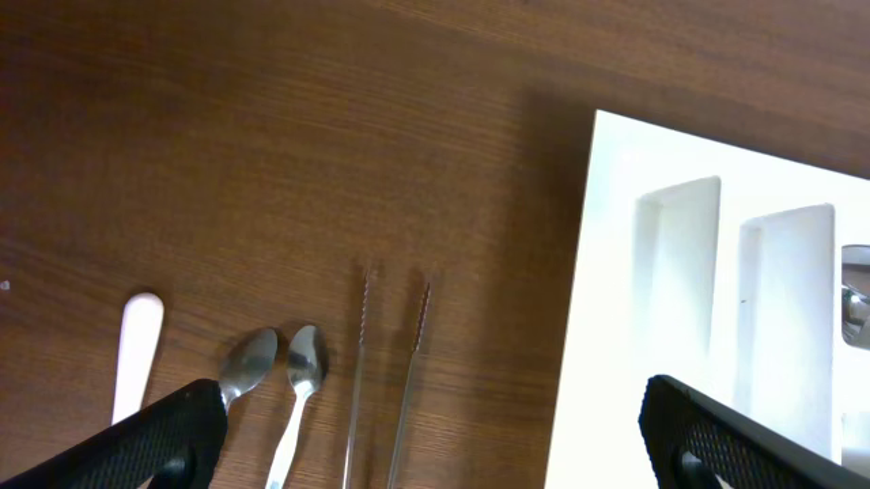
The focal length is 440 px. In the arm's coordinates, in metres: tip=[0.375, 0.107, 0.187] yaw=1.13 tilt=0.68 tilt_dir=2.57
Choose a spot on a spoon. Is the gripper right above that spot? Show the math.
Spoon: pixel (306, 357)
Going straight down, the gripper lands at: (401, 362)
Error right in the picture ≈ -0.059 m
Error up in the picture ≈ 0.003 m
Picture right, in the arm's axes = (cos(yaw), sin(yaw)) = (cos(1.13), sin(1.13)) = (0.427, 0.904)
Picture up, in the arm's axes = (-sin(yaw), cos(yaw)) = (-0.904, 0.427)
Move = error right × picture right + error up × picture up = -0.059 × (0.427, 0.904) + 0.003 × (-0.904, 0.427) = (-0.028, -0.052) m
New position = tip + move = (0.375, 0.107) + (-0.028, -0.052) = (0.347, 0.055) m
Length of the move = √((-0.028)² + (-0.052)²) = 0.059 m
Lined up (within 0.02 m)? 0.059 ≥ 0.02, so no
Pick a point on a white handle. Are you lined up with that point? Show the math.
White handle: pixel (143, 310)
Going straight down, the gripper lands at: (401, 362)
Error right in the picture ≈ -0.160 m
Error up in the picture ≈ 0.031 m
Picture right, in the arm's axes = (cos(yaw), sin(yaw)) = (cos(1.13), sin(1.13)) = (0.427, 0.904)
Picture up, in the arm's axes = (-sin(yaw), cos(yaw)) = (-0.904, 0.427)
Move = error right × picture right + error up × picture up = -0.160 × (0.427, 0.904) + 0.031 × (-0.904, 0.427) = (-0.096, -0.131) m
New position = tip + move = (0.375, 0.107) + (-0.096, -0.131) = (0.279, -0.024) m
Length of the move = √((-0.096)² + (-0.131)²) = 0.162 m
Lined up (within 0.02 m)? 0.162 ≥ 0.02, so no
